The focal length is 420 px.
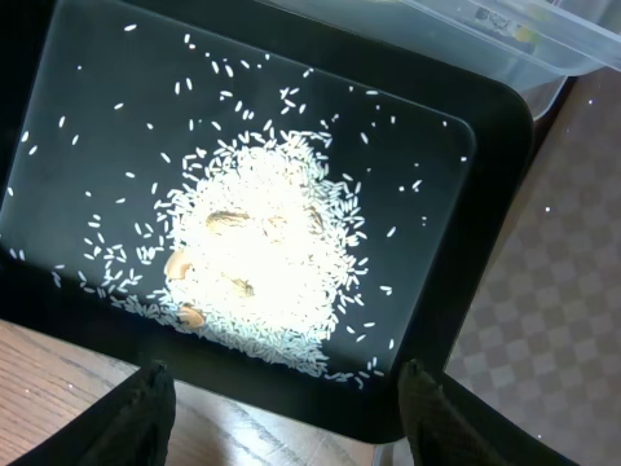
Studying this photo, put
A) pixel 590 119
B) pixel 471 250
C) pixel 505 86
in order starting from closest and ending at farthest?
pixel 505 86, pixel 471 250, pixel 590 119

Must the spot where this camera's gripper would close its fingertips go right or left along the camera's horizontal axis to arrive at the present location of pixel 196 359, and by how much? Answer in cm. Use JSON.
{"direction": "left", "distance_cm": 5.7}

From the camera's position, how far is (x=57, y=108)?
228 millimetres

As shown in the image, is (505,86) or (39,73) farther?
(39,73)

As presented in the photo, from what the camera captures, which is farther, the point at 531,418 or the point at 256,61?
the point at 531,418

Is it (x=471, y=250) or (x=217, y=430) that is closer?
(x=471, y=250)

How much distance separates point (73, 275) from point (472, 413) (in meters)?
0.235

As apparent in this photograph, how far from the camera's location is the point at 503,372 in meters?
0.253

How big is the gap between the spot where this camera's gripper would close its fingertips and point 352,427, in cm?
14.3

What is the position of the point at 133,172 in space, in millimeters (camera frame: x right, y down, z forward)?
(-100, -34, 232)

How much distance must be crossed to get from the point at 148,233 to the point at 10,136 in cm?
9.5

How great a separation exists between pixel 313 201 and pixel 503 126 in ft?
0.338

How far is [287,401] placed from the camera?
0.223 meters

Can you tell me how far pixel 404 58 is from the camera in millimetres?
201

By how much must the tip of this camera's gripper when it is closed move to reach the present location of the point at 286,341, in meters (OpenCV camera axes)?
(-0.007, 0.029, 0.149)

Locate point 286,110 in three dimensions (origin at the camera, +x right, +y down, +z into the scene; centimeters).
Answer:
(-1.4, -6.7, 23.2)

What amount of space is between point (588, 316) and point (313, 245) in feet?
0.540

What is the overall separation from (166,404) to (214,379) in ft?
0.432

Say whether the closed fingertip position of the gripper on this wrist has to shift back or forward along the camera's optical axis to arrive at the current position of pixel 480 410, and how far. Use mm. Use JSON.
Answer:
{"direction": "back", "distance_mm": 25}

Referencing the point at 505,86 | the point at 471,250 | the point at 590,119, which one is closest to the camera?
the point at 505,86

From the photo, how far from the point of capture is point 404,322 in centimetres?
24.7

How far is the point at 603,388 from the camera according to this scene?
0.843 ft

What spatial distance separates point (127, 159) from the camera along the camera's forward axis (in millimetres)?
231

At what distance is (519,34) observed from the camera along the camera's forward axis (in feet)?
0.493

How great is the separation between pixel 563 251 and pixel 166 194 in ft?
0.748

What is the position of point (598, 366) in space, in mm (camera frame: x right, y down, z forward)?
(168, 78, 255)

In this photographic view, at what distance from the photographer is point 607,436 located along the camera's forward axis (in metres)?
0.260
